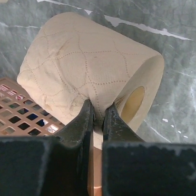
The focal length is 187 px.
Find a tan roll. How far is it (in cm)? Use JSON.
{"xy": [87, 67], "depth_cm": 13.4}
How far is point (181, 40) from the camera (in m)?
0.190
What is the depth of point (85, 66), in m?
0.135
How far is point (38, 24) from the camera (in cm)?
27.8
